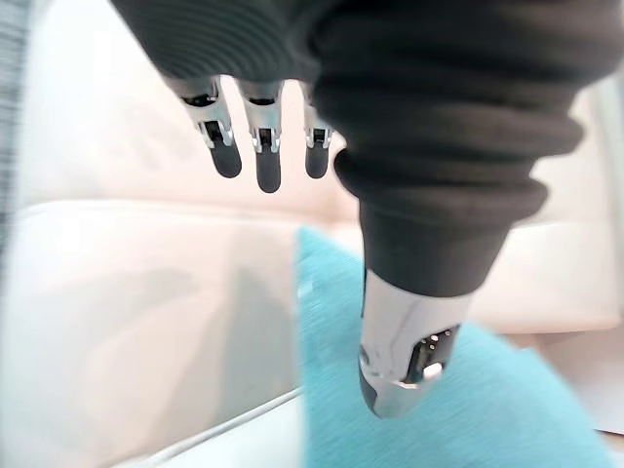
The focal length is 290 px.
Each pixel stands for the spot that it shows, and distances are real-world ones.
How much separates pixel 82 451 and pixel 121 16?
249 mm

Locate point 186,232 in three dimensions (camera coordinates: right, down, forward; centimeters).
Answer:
(-11.3, -0.8, 25.3)

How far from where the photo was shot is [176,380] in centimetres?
23.0

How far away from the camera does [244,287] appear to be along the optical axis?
0.284 m

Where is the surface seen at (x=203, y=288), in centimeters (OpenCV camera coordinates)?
(-10.0, 3.9, 25.6)

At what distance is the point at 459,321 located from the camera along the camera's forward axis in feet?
0.225

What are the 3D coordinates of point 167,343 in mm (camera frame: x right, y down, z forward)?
(-118, 78, 230)

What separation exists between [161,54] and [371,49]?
5.3 cm

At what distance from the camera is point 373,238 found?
0.206 feet

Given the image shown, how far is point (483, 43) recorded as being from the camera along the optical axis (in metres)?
0.042

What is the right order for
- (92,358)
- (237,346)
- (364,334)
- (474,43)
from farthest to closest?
1. (237,346)
2. (92,358)
3. (364,334)
4. (474,43)

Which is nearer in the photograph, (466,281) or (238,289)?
(466,281)

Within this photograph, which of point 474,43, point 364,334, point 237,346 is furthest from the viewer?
point 237,346

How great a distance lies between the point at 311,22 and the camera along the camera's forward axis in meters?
0.052

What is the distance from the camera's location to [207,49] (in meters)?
0.067

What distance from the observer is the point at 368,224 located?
2.49 inches

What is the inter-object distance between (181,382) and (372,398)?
19.8 cm

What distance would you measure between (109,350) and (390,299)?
0.732 ft

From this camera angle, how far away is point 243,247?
0.949 ft

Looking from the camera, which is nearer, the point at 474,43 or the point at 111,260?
the point at 474,43

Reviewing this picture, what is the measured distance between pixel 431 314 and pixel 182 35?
0.266 ft

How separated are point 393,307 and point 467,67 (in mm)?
47

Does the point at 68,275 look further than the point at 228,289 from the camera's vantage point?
No
